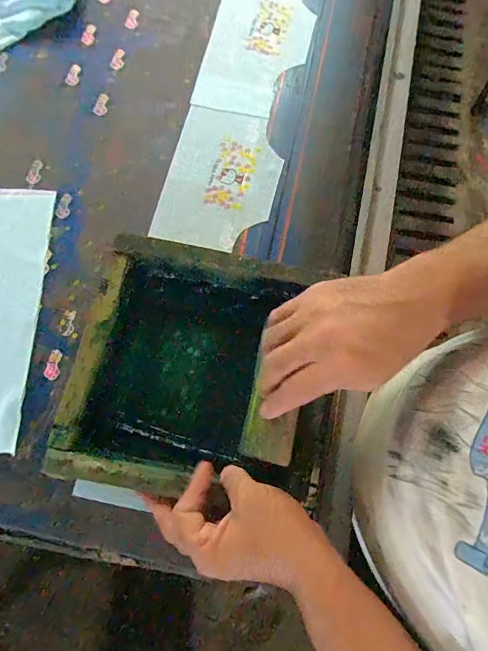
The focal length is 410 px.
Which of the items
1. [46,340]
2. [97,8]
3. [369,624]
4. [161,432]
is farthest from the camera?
[97,8]

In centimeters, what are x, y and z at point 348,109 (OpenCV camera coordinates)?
(14.4, -29.5, 57.7)

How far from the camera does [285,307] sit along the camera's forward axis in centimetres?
34.1

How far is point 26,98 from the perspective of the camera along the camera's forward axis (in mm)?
581

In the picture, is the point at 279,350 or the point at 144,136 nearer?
the point at 279,350

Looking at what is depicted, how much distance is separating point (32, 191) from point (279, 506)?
46.9 centimetres

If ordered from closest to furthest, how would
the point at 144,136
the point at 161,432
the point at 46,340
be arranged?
the point at 161,432 → the point at 46,340 → the point at 144,136

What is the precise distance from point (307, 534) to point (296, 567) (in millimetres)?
27

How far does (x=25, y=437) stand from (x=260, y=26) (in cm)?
61.4

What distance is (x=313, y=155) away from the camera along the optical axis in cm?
55.0

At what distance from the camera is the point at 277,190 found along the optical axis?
1.722 feet

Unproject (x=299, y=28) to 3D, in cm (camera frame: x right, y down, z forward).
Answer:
(8.0, -41.6, 60.2)

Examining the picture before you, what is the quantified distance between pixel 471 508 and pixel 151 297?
1.131 feet

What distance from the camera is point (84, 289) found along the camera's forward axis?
1.596ft

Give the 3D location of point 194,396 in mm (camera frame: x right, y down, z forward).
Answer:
(-53, 77, 446)

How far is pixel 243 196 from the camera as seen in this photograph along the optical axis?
0.52 metres

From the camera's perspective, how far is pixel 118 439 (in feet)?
1.36

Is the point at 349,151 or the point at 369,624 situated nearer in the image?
the point at 369,624

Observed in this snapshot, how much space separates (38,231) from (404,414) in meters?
0.46

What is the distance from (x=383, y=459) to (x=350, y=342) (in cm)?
12.2

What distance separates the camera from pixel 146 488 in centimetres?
38.7

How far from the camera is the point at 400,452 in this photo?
12.52 inches

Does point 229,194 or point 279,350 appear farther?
point 229,194
